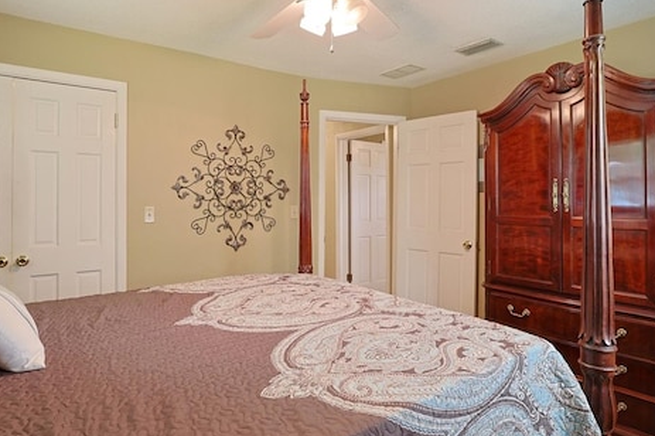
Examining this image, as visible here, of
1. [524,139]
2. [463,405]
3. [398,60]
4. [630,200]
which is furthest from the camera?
[398,60]

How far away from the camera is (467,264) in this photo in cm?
343

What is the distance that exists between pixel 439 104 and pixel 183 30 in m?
2.36

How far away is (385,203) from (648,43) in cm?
324

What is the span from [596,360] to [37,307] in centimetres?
214

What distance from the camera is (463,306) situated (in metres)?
3.47

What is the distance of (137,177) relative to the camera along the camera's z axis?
2.90 m

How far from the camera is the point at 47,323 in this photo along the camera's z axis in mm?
1528

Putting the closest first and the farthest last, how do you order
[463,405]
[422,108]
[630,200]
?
1. [463,405]
2. [630,200]
3. [422,108]

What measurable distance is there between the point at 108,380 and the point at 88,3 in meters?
2.20

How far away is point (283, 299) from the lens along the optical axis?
191 cm

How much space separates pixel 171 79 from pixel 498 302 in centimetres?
284

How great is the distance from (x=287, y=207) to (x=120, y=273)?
1415 mm

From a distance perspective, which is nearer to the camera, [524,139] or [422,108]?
[524,139]

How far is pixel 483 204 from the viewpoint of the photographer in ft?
11.4

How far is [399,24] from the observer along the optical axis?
2.58 metres

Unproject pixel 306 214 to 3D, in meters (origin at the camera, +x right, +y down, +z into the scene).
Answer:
(-0.15, -0.03, 2.89)

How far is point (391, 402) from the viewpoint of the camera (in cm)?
98

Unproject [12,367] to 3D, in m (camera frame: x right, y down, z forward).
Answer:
(-0.85, 0.40, 1.09)

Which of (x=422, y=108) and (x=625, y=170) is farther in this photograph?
(x=422, y=108)

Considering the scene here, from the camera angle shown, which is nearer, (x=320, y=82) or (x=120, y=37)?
(x=120, y=37)

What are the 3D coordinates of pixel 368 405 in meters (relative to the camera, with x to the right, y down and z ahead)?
(0.09, 0.43, 0.97)

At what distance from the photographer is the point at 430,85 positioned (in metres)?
3.95
